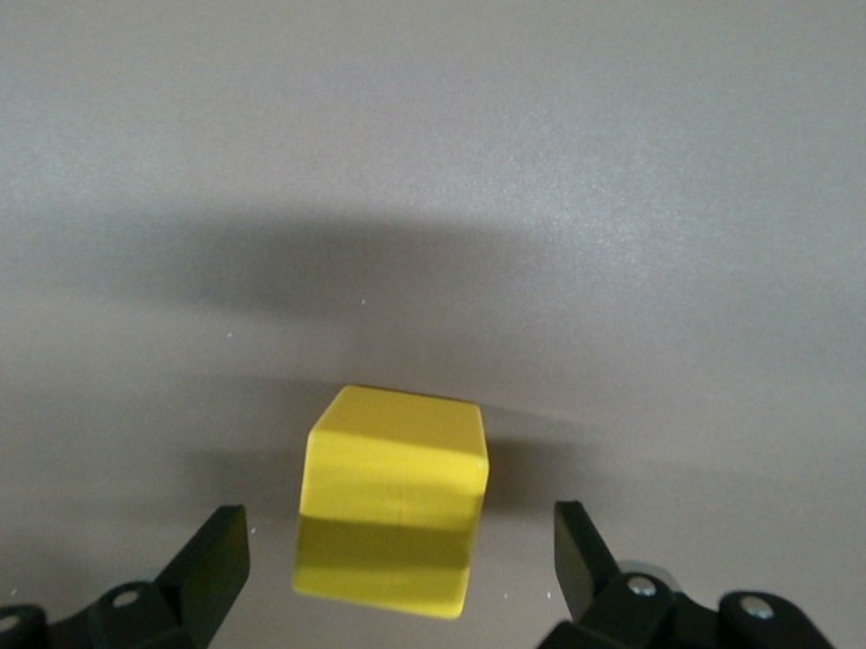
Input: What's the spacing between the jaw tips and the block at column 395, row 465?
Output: roughly 3.0 centimeters
